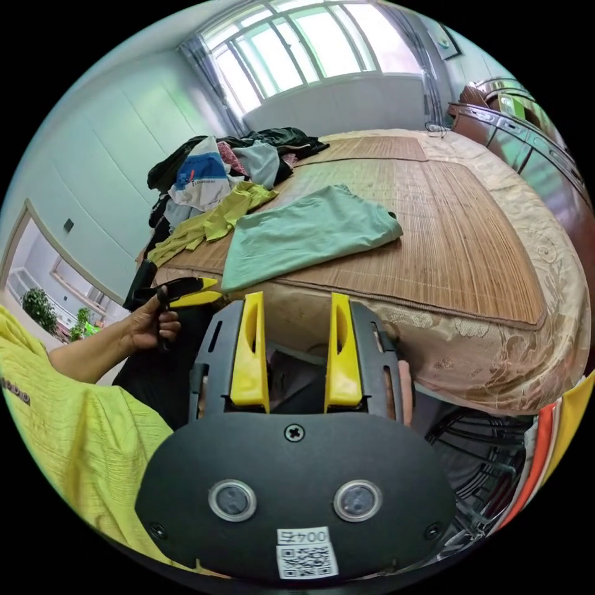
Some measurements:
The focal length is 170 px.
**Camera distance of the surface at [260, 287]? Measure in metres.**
Maybe 0.375m.

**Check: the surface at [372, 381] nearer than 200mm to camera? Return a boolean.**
true

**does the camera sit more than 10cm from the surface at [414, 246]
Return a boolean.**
true

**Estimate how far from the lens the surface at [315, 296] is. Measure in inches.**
12.3in or so.

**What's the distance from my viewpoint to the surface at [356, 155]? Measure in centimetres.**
66.8cm from the camera.

